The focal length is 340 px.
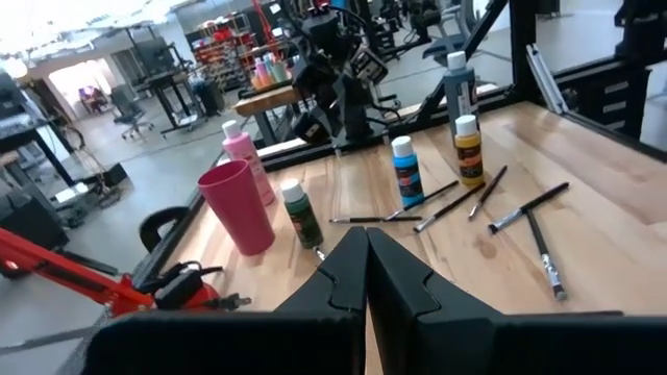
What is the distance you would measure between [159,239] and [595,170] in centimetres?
72.0

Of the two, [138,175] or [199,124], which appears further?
[199,124]

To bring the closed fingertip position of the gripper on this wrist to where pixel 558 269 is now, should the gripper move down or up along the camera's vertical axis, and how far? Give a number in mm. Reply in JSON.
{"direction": "down", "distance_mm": 60}

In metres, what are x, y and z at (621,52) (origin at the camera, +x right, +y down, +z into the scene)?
(0.600, -0.289, 0.701)

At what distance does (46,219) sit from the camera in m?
2.868

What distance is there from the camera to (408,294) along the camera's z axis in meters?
0.065

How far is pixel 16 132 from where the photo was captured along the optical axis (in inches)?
124.23

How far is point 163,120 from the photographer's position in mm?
5856

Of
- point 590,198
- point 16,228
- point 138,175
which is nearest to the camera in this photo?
point 590,198

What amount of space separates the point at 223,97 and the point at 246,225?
5961 millimetres

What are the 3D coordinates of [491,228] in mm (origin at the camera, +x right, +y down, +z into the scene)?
(189, 47, 408)

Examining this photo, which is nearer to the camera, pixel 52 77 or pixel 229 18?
pixel 52 77

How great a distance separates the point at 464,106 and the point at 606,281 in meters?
0.341

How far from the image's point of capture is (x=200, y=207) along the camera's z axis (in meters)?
0.721

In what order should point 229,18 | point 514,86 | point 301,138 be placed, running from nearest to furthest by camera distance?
point 301,138 → point 514,86 → point 229,18

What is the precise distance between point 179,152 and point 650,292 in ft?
16.211

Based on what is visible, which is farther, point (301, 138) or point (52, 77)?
point (52, 77)

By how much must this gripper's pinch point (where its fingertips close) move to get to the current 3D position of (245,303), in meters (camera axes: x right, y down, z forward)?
(-0.120, 0.119, 0.299)

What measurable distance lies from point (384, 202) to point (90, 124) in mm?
5916

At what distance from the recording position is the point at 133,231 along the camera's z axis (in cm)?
281.4

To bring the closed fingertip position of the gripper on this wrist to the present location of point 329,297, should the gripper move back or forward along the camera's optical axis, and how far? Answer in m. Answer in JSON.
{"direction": "back", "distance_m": 0.046}

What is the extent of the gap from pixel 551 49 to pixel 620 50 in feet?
11.366

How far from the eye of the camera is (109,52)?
15.323ft

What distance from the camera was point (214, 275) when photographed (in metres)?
0.495

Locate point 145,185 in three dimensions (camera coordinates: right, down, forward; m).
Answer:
(-2.130, -0.049, 3.758)

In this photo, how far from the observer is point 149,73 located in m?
4.972

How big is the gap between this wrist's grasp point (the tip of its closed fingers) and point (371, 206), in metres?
0.427
